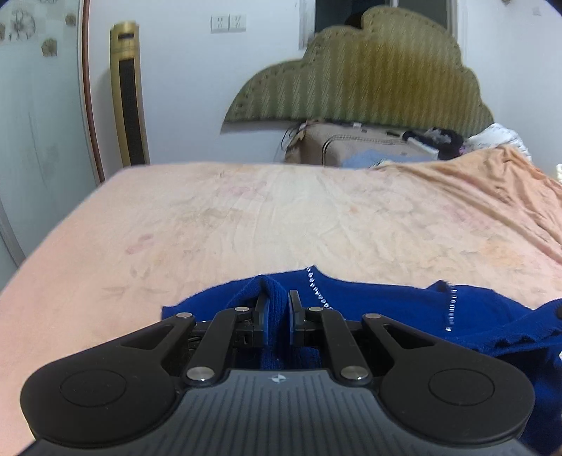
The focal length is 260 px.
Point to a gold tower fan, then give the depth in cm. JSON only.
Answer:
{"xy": [128, 95], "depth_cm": 83.5}

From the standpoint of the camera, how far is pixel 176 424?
42mm

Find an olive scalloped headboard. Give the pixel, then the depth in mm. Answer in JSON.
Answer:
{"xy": [369, 77], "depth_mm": 1189}

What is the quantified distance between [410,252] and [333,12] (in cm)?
140.3

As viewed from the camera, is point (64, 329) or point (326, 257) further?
point (326, 257)

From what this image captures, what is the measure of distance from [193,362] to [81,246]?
390 mm

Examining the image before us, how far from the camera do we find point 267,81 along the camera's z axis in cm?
112.7

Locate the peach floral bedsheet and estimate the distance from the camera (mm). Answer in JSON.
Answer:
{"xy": [281, 218], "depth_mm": 414}

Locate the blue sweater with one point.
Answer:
(386, 309)

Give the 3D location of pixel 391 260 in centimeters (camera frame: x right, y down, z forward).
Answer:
(15.5, 3.6, 33.8)

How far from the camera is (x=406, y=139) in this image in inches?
43.20

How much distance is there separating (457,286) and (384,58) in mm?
1383

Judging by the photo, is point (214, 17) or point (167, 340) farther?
point (214, 17)

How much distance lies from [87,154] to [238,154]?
0.826 metres

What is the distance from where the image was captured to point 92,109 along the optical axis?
100.3cm

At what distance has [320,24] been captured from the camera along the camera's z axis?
1062 millimetres

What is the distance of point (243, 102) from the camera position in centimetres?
116.4

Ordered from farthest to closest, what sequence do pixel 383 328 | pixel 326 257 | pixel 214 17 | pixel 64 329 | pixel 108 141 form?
1. pixel 108 141
2. pixel 214 17
3. pixel 326 257
4. pixel 64 329
5. pixel 383 328

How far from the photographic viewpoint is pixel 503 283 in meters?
0.289

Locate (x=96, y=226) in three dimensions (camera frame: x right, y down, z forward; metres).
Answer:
(-0.311, -0.014, 0.374)

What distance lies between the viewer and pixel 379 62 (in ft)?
3.750
